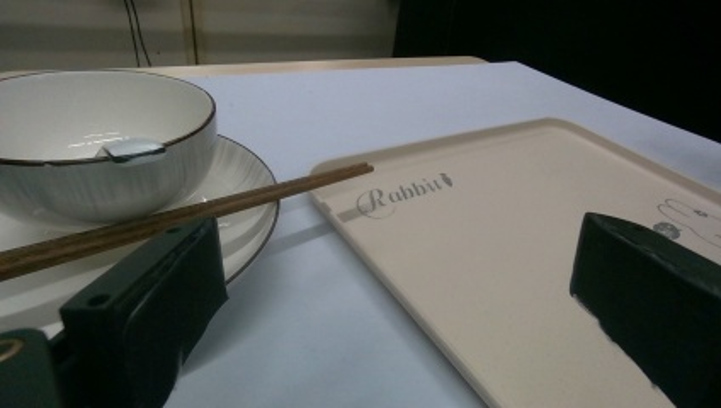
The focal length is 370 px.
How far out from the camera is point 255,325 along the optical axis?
183 mm

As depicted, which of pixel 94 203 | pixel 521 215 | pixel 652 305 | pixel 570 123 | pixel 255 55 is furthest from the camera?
pixel 255 55

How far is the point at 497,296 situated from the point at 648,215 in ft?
0.69

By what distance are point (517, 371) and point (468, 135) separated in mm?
254

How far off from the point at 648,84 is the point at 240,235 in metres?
0.99

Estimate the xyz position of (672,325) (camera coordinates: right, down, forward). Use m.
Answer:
(0.056, 0.022, 0.066)

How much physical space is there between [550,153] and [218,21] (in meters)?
1.43

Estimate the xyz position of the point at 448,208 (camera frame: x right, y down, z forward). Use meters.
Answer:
(0.068, 0.003, 0.286)

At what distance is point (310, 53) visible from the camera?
1719 millimetres

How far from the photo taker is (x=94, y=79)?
0.22 m

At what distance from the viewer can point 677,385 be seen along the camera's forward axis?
0.214 ft

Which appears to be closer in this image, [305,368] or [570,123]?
[305,368]

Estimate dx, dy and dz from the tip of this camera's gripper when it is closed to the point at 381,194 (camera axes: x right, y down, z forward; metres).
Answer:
(0.007, -0.015, 0.173)

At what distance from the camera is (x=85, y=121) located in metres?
0.22

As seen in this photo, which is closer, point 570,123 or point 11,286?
point 11,286

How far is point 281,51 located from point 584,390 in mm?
1708

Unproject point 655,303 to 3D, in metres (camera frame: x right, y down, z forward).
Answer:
(0.055, 0.019, 0.069)

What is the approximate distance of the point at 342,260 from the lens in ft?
0.75

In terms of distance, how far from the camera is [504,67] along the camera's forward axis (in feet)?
2.26

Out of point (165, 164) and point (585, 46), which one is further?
point (585, 46)

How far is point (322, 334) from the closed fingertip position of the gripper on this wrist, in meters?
0.10

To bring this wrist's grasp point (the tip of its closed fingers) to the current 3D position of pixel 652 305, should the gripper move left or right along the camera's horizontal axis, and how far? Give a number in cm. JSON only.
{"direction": "right", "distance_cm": 4.6}

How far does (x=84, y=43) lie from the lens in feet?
3.97

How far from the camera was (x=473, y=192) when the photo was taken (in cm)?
31.0

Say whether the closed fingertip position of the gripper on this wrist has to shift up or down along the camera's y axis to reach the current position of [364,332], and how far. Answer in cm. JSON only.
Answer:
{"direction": "down", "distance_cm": 5.8}

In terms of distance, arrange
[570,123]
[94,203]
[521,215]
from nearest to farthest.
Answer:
1. [94,203]
2. [521,215]
3. [570,123]

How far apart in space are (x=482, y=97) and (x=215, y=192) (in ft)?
1.35
